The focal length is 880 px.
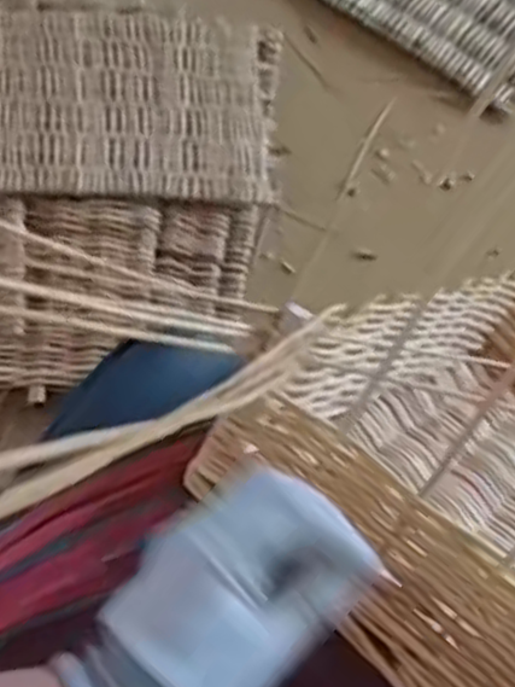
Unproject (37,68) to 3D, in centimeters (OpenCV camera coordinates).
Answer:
(-25.2, -31.4, 102.8)

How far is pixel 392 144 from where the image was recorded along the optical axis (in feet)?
3.551

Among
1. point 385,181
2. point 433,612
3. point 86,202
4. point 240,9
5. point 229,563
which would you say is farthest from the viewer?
point 240,9

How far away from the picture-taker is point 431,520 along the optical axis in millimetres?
459

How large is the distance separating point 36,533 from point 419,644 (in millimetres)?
228

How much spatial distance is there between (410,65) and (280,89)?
177mm

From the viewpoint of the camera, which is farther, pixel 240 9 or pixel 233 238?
pixel 240 9

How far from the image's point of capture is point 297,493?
1.352 feet

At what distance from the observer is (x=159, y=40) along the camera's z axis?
3.466 ft

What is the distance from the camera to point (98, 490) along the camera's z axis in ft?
1.724

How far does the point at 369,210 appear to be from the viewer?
40.98 inches

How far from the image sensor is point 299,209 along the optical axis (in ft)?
3.406

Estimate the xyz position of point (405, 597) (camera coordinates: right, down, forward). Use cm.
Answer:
(8.0, 13.7, 46.5)

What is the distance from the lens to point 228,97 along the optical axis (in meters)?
1.037

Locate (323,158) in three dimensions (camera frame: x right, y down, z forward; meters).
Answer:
(0.080, -0.221, 1.068)

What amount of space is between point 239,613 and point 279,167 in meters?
0.742

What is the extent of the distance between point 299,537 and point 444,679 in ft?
0.436

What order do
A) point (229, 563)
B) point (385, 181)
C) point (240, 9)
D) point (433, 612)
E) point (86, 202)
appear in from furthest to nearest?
point (240, 9) > point (385, 181) > point (86, 202) > point (433, 612) > point (229, 563)

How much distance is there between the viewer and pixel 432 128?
3.583 feet

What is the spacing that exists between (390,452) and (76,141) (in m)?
0.529

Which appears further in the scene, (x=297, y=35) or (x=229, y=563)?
(x=297, y=35)

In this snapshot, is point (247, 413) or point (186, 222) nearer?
point (247, 413)

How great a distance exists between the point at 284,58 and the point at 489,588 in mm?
836
